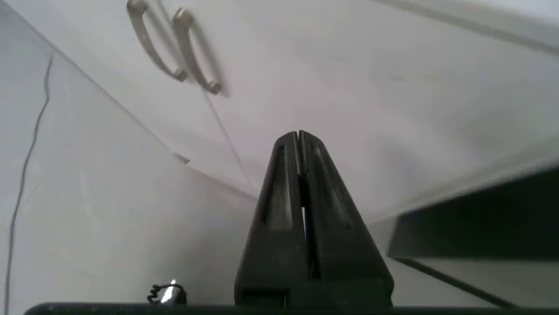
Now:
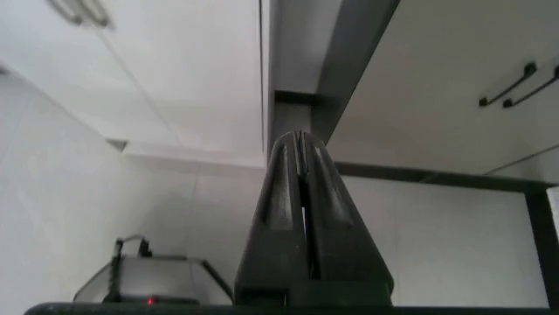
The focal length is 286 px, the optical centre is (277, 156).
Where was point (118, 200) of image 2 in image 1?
[169, 216]
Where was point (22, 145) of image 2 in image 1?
[97, 126]
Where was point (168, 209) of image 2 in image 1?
[217, 243]
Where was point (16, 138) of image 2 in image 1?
[94, 118]
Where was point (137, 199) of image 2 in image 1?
[189, 220]
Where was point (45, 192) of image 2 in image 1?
[104, 184]
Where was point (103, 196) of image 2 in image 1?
[156, 206]
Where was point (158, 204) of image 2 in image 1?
[208, 234]
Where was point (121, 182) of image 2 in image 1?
[178, 196]
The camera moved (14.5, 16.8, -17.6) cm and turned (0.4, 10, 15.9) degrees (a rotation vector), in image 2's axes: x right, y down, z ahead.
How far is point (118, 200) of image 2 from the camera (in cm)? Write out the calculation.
Match in image 1: (169, 216)
Lens distortion: small
Corrected for the turn = (169, 216) rotated by (-0.4, -10, -15.9) degrees = (131, 260)
Parallax in y = 260 − 200 = 60 px
Pixels from centre = 260 − 156 = 104 px
Depth = (focal length × move down − pixels from centre × move ahead) ÷ parallax = (286 × 16.8 − 104 × (-17.6)) ÷ 60 = (4804.8 − (-1830.4)) ÷ 60 = 6635.2 ÷ 60 = 110.6 cm
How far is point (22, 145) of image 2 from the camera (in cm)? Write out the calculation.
Match in image 1: (97, 126)
Lens distortion: small
Corrected for the turn = (97, 126) rotated by (-0.4, -10, -15.9) degrees = (17, 189)
Parallax in y = 189 − 145 = 44 px
Pixels from centre = 189 − 156 = 33 px
Depth = (focal length × move down − pixels from centre × move ahead) ÷ parallax = (286 × 16.8 − 33 × (-17.6)) ÷ 44 = (4804.8 − (-580.8)) ÷ 44 = 5385.6 ÷ 44 = 122.4 cm
